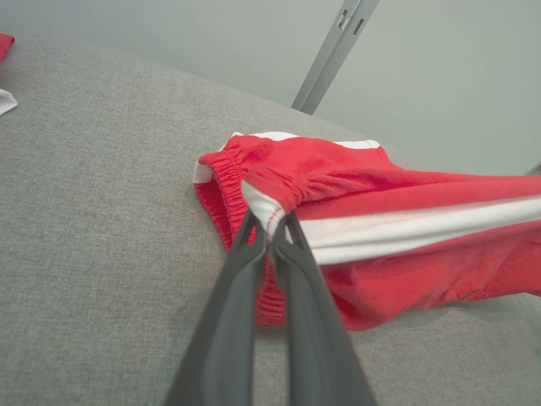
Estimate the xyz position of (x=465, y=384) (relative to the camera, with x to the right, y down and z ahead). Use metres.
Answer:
(0.141, 0.132, 0.199)

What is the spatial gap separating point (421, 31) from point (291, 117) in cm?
52.0

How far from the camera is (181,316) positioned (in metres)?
0.147

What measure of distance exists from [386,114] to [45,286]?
0.861 meters

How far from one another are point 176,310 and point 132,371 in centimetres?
3.3

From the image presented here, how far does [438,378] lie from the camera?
7.55 inches

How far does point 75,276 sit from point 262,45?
625 mm

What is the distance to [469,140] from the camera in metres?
0.919

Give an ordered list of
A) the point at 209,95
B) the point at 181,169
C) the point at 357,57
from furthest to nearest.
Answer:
the point at 357,57 > the point at 209,95 > the point at 181,169

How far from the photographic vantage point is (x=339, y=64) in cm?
67.7

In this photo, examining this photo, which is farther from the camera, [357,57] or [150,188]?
[357,57]

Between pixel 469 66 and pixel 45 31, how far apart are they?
1.021m

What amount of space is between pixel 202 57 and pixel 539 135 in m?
1.156

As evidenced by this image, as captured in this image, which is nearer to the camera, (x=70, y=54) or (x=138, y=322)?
(x=138, y=322)

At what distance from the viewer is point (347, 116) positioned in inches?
31.03

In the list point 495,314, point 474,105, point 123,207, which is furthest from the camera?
point 474,105

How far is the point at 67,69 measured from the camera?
247 millimetres

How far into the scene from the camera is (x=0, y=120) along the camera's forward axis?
176mm

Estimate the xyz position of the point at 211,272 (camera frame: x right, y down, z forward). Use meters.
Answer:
(-0.036, 0.042, 0.169)

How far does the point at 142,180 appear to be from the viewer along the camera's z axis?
0.191m

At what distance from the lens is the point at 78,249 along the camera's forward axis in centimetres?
14.5

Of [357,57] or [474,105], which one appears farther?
[474,105]

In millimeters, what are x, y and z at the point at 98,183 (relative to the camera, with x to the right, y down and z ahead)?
(-113, -13, 175)
